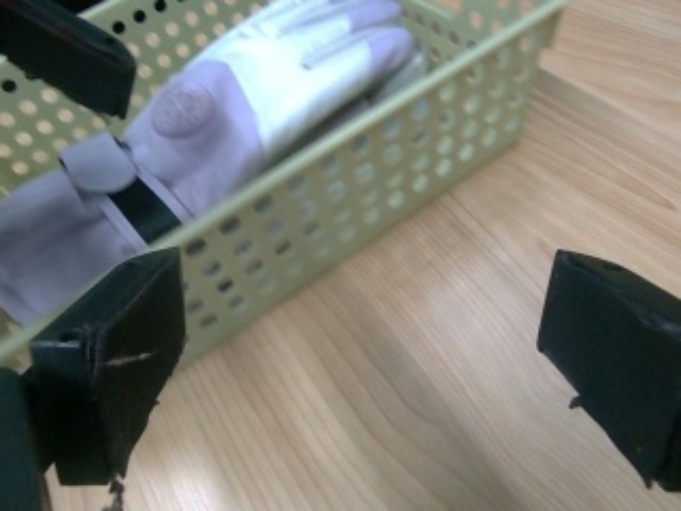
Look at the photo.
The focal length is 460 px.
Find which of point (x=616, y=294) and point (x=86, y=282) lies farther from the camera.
Point (x=86, y=282).
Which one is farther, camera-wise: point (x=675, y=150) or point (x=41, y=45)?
Point (x=675, y=150).
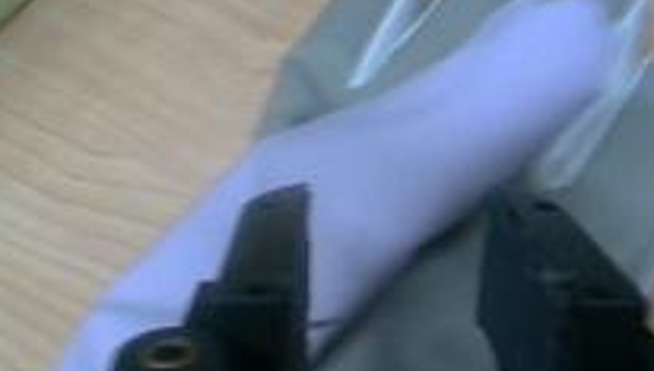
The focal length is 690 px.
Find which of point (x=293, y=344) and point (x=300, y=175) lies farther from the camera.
Point (x=300, y=175).
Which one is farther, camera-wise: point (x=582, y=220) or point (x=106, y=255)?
Point (x=106, y=255).
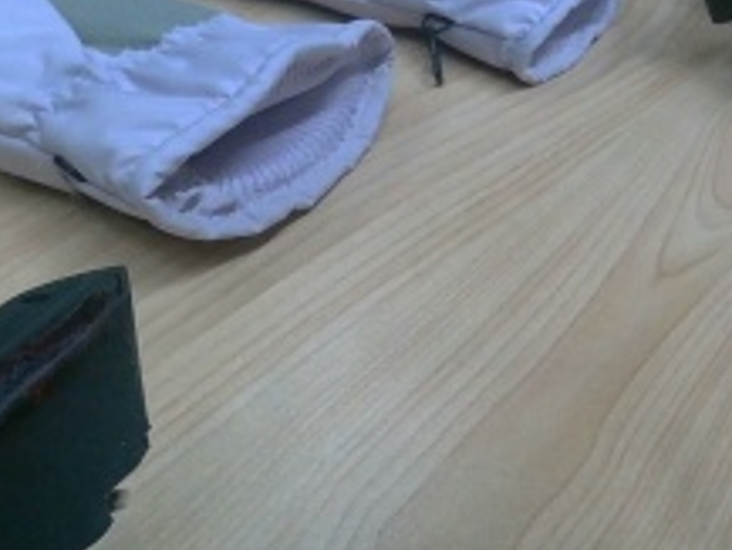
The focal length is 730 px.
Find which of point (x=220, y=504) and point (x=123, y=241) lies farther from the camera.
Point (x=123, y=241).
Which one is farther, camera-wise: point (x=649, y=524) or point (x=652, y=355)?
Point (x=652, y=355).
